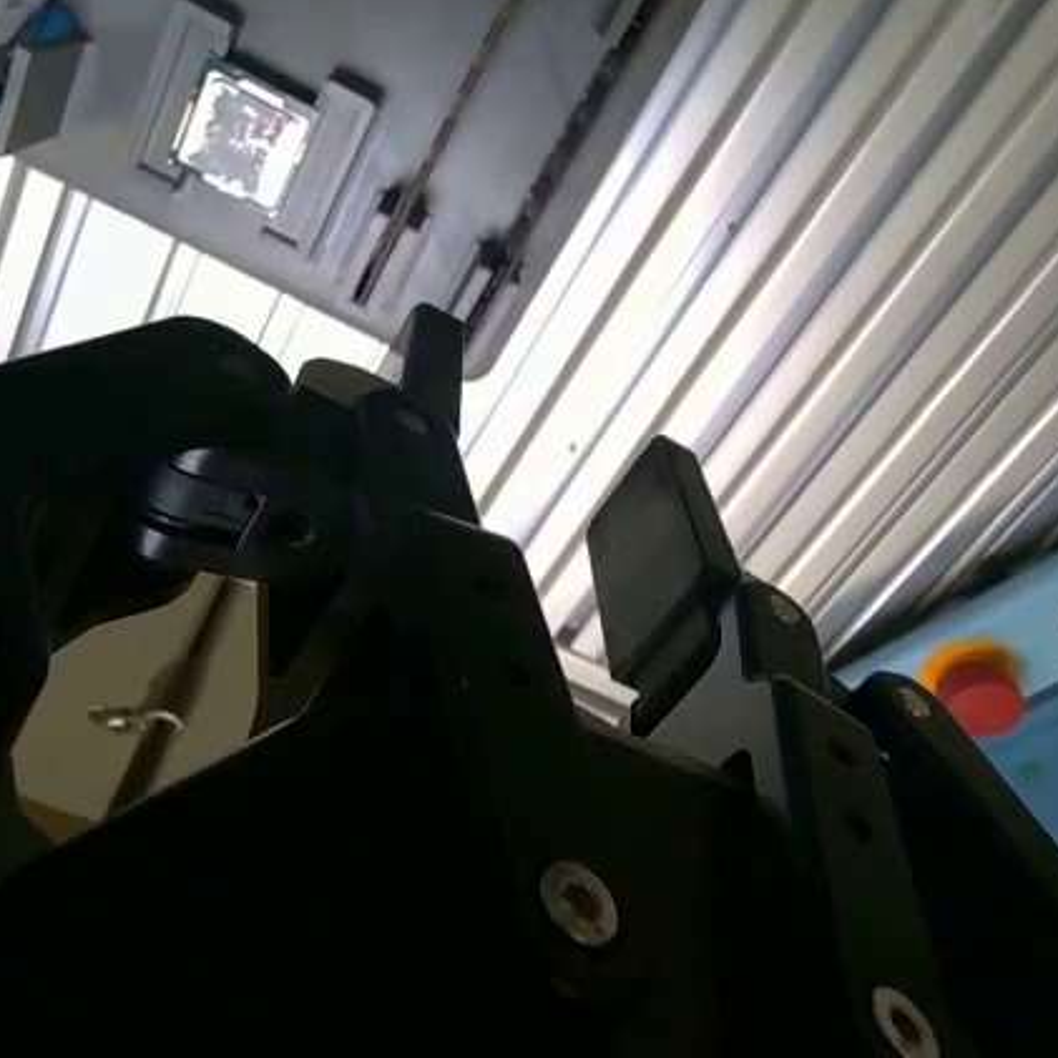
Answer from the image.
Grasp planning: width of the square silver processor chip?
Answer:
The real-world width of the square silver processor chip is close to 1.4 in.
